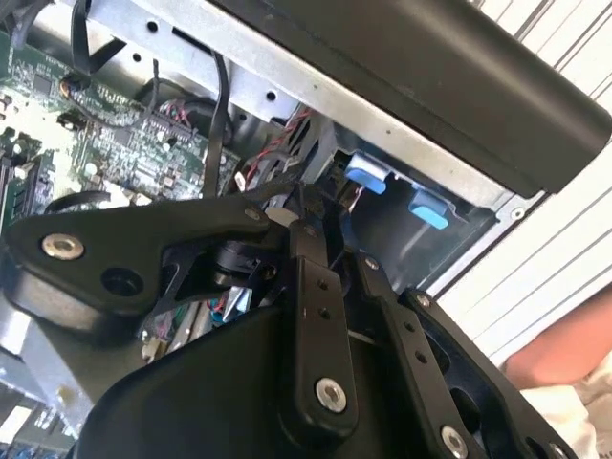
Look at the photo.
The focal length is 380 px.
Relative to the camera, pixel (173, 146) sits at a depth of 28.4 cm.
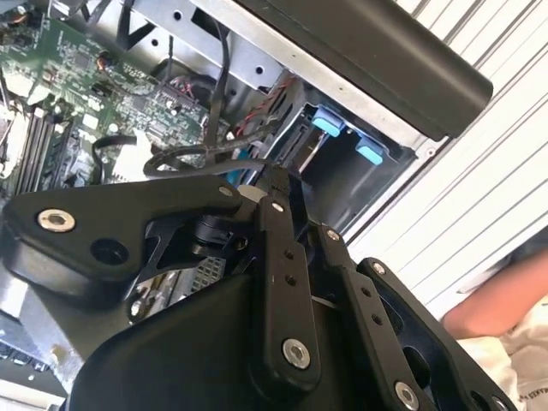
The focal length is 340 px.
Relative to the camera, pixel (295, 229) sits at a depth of 13.8 cm.
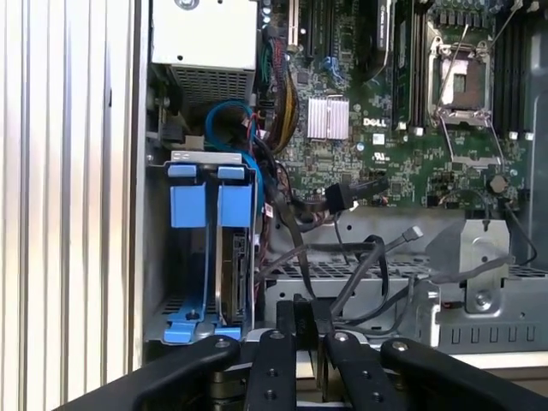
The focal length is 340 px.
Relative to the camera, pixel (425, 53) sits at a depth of 36.6 cm.
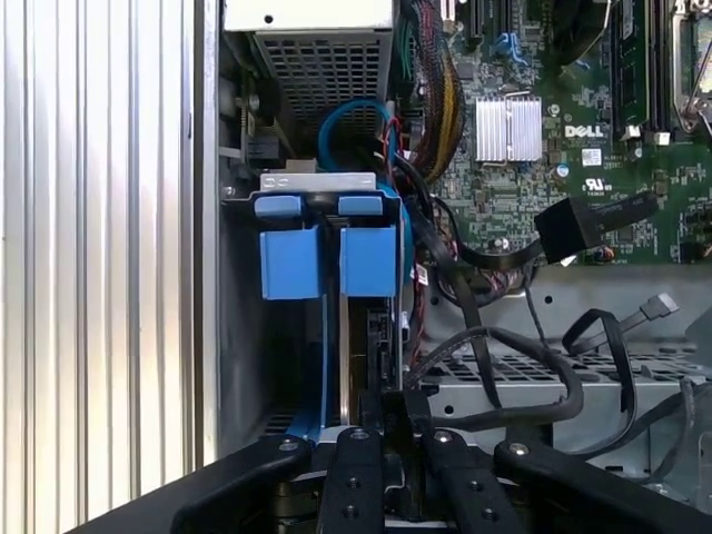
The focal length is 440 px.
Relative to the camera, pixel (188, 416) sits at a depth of 33.0 cm.
